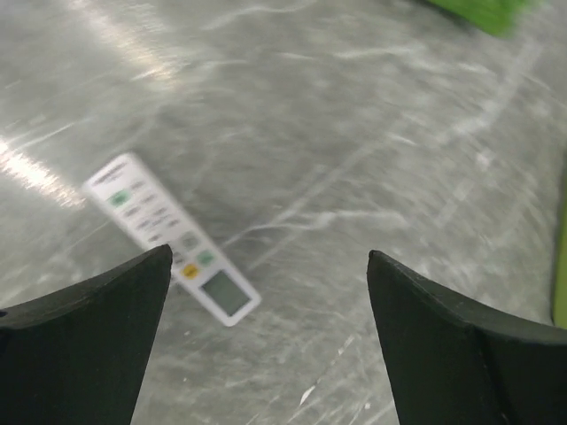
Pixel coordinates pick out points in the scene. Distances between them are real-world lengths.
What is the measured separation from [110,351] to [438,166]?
0.322 m

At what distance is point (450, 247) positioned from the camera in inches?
14.56

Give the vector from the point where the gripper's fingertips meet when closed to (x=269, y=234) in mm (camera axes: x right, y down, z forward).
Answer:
(-4, -2, 135)

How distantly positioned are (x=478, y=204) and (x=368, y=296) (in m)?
0.158

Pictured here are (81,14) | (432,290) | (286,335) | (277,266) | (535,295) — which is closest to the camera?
(432,290)

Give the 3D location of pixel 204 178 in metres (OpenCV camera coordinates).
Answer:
(-0.057, -0.027, 0.253)

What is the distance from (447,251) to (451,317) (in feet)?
1.061

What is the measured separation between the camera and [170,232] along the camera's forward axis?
234 millimetres

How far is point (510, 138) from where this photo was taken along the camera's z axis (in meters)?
0.362

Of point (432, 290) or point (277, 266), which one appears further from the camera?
point (277, 266)

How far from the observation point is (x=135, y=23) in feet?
0.698

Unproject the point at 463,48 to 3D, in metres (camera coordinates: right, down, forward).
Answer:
(0.164, -0.150, 0.310)

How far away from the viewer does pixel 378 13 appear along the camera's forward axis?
10.65 inches

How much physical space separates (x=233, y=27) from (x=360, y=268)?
0.753ft

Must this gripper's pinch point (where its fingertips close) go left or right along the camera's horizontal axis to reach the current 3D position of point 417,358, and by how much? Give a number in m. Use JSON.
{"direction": "right", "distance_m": 0.043}

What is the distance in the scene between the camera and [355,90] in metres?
0.280

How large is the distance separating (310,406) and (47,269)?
275 millimetres

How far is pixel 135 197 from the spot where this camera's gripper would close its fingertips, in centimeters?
11.6

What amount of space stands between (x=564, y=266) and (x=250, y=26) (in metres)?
0.473

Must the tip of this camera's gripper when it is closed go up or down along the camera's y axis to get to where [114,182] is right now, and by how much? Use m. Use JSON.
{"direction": "up", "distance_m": 0.037}

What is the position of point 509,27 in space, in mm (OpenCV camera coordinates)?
(173, -143, 261)

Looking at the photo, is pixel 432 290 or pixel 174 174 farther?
pixel 174 174

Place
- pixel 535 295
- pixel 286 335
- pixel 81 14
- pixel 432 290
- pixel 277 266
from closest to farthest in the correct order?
pixel 432 290
pixel 81 14
pixel 277 266
pixel 286 335
pixel 535 295

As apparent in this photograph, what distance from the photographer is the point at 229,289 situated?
0.861 feet

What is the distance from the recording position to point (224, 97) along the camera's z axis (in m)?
0.244

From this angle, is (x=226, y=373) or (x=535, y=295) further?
(x=535, y=295)

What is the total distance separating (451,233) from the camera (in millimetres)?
365
